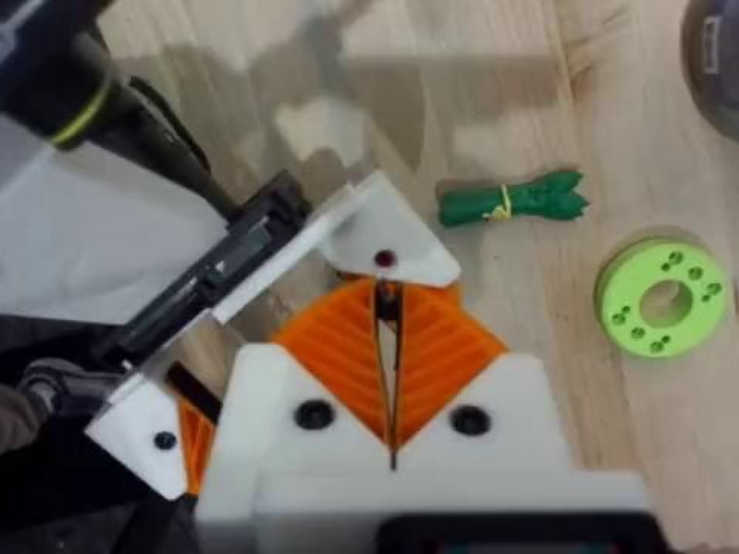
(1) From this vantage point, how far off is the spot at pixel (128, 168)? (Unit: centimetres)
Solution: About 17.0 centimetres
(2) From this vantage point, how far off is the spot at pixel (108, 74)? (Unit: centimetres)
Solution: About 11.6 centimetres
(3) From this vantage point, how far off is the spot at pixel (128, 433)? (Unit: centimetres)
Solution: About 24.8 centimetres
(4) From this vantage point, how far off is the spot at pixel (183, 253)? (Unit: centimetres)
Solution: About 20.2 centimetres
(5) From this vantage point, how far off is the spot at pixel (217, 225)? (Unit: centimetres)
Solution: About 20.9 centimetres
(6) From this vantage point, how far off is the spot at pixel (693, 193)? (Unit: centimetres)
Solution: About 39.2 centimetres
